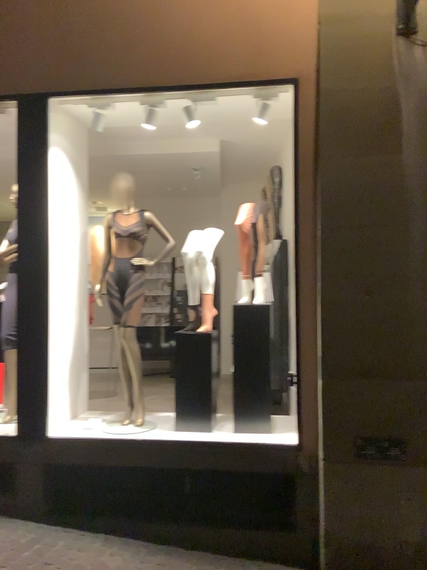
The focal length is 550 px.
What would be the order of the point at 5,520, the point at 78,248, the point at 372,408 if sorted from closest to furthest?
the point at 372,408, the point at 5,520, the point at 78,248

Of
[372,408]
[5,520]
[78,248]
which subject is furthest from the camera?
[78,248]

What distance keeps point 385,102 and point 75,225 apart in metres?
2.50

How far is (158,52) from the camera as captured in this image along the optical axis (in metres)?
3.74

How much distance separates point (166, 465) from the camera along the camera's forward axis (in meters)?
3.78

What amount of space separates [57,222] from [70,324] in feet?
2.59

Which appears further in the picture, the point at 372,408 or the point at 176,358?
the point at 176,358

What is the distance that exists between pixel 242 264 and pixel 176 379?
0.96 meters

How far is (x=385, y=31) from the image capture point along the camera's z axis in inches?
138

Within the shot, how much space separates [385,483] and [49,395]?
7.62 feet

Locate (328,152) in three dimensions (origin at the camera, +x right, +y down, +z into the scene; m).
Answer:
(0.74, -0.85, 3.51)

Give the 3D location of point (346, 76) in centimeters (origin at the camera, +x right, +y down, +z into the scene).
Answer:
(86, -134, 352)

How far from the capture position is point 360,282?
11.3ft

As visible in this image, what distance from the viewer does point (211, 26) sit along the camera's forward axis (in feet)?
12.1

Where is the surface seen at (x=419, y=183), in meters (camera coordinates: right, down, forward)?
(1.29, -0.63, 3.43)

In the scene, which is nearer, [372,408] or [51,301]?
[372,408]

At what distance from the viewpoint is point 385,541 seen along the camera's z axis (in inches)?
131

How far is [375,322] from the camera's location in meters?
3.41

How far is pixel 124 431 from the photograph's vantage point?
3.86 meters

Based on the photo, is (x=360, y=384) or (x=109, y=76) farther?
(x=109, y=76)

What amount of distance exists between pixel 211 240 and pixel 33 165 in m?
1.37

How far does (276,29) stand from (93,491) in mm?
3343

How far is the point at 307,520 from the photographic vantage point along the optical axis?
355 cm
